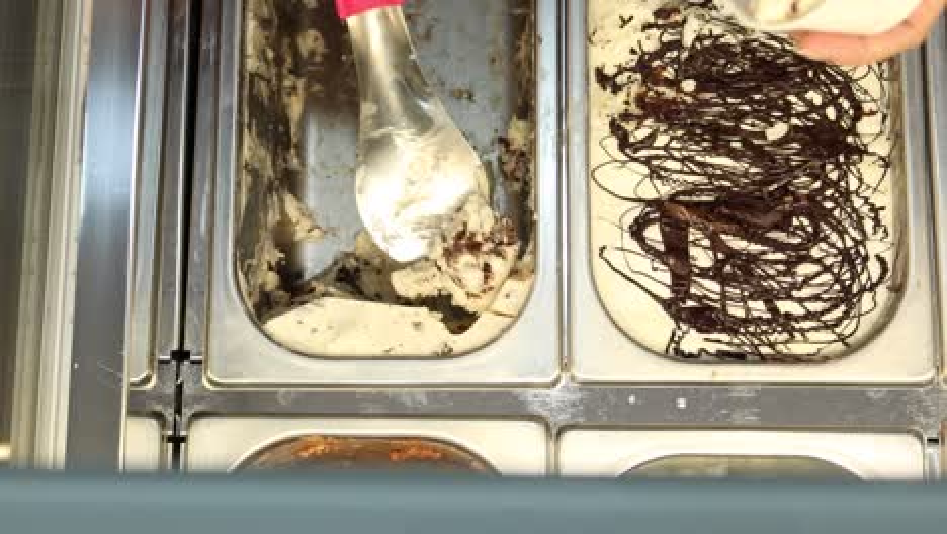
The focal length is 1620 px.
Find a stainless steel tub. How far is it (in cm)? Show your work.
Location: (741, 450)
Opposite edges: (559, 450), (923, 454)
Size in pixels = √((923 − 559)² + (454 − 450)²) = 364 px
Actual size ≈ 16.5 cm
Distance = focal length × actual size / size in pixels = 1620 × 16.5 / 364 = 73.4 cm
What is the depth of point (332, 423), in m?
0.756
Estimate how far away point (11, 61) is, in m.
0.625
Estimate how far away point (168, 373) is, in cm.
76.4
